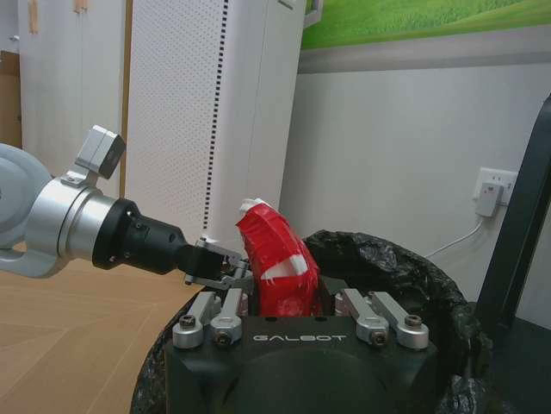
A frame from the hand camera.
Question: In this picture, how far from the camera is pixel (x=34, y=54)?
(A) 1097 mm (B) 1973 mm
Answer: B

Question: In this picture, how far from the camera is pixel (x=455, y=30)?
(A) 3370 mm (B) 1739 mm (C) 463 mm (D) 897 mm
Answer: D

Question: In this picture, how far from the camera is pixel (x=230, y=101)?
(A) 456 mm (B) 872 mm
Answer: B

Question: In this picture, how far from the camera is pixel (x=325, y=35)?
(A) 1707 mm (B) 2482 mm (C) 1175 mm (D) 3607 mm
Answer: C

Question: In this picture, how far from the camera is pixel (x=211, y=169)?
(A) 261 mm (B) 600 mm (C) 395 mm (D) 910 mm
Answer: D

